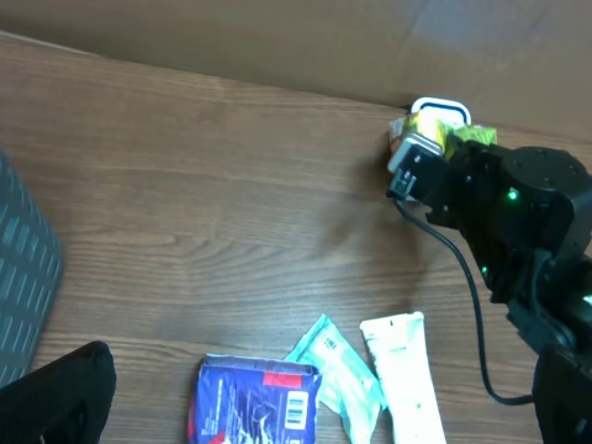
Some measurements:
Question: Pixel column 246, row 212 is how far from the camera? In mm, please.
Answer: about 524 mm

Question: which of pixel column 299, row 386 and pixel column 496, row 61 does the camera see from farther away
Answer: pixel column 496, row 61

Question: is pixel column 471, row 183 more distant from the lens than pixel column 179, row 70
Reply YES or NO.
Answer: NO

Question: ok so pixel column 464, row 283 and pixel column 370, row 422, which one is further away from the camera in this shot
Answer: pixel column 464, row 283

Question: How much is the distance from pixel column 246, row 212 to pixel column 299, row 386? In mm, please.
Answer: about 226 mm

Question: How far do you reckon pixel column 496, row 61 is from pixel column 179, row 70? In mm, please.
Answer: about 448 mm

